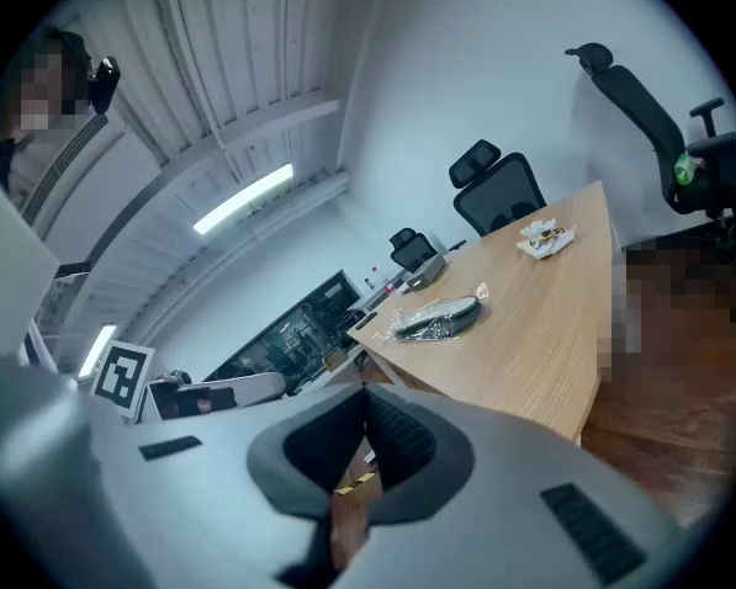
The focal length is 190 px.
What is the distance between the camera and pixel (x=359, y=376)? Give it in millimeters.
Looks like 2345 mm.
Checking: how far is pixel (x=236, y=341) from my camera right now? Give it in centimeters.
Its depth is about 268.5 cm.
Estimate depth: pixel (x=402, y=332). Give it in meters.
Estimated at 0.517 m.
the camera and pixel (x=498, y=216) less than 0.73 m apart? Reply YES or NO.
NO
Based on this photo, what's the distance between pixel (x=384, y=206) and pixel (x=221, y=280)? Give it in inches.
Roughly 114.6 in.
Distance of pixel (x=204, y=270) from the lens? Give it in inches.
91.8 in.
